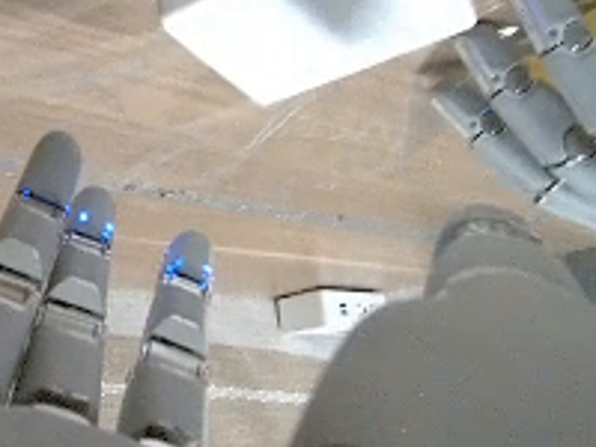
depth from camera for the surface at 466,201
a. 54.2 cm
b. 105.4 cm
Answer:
a
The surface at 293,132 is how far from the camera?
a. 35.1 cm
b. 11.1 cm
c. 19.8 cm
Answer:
a
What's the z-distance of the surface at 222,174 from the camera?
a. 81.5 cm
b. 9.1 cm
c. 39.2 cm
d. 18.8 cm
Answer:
c
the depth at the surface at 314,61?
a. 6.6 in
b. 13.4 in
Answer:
a
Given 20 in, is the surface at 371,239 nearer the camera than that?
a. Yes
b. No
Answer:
b
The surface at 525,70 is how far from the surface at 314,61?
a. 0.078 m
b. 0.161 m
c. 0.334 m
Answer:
b
